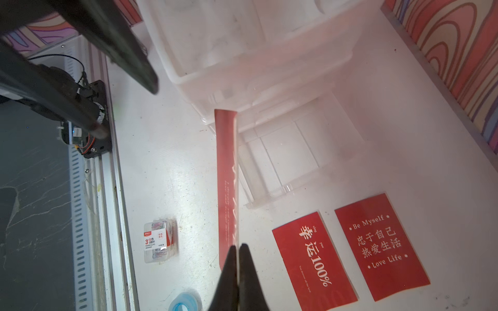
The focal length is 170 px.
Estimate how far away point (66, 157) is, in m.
0.445
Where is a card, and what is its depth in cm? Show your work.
Position in the image: (393, 271)
Opposite edges: (356, 258), (406, 236)
Size in the image = √((406 − 356)² + (258 − 236)²) = 55 px
Real size ≈ 9.5 cm
Distance from the camera = focal length × real size ÷ size in the image = 170 × 9.5 ÷ 55 = 29.4 cm
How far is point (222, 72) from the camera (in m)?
0.182
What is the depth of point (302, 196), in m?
0.346
